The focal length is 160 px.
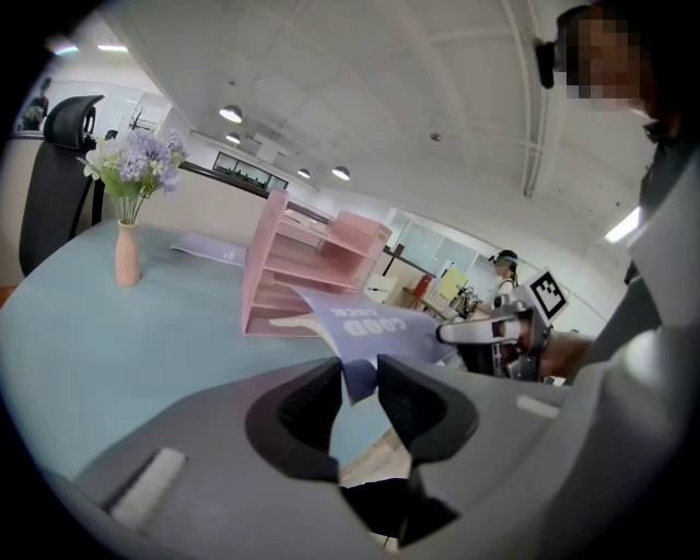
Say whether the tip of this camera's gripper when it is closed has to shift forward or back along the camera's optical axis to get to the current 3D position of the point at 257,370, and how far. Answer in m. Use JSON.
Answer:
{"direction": "forward", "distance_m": 0.133}

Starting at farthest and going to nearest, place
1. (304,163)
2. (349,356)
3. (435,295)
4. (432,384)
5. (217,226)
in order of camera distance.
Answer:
(304,163) > (435,295) > (217,226) > (349,356) > (432,384)

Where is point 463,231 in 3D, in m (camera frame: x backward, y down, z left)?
(-3.094, -0.966, -2.419)

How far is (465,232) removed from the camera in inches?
120.58

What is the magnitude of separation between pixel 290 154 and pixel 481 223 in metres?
6.562

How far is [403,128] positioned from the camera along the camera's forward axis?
8.901 ft

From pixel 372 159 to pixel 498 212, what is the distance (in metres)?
3.819

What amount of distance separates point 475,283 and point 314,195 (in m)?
6.562

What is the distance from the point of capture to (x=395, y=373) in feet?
0.288

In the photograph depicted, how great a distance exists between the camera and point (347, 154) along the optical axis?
15.417 ft

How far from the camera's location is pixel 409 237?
541.9 cm

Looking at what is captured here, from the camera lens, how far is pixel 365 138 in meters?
3.547

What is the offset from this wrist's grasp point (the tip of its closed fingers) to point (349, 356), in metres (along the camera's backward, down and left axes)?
(-0.003, 0.006, 0.010)

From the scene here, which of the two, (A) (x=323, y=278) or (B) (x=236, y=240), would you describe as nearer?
(A) (x=323, y=278)

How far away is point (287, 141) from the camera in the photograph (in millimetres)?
4643

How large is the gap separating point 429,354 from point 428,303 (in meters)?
1.834

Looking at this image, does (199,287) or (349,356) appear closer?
(349,356)

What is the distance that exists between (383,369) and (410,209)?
441.8 cm

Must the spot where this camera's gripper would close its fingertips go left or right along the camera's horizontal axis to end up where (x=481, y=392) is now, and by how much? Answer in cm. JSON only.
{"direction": "right", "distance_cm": 4.5}

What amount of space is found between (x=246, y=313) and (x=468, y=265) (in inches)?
216.09

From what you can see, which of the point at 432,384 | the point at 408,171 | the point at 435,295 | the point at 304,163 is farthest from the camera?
the point at 304,163

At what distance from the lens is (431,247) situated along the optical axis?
4.989m

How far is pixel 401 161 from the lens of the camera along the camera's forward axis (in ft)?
12.876

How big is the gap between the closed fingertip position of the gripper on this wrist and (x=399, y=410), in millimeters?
46

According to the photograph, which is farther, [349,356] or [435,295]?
[435,295]

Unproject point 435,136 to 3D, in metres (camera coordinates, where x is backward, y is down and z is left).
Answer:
(-1.871, -2.123, -1.276)

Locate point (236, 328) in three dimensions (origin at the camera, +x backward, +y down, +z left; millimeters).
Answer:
(-295, 112, 242)
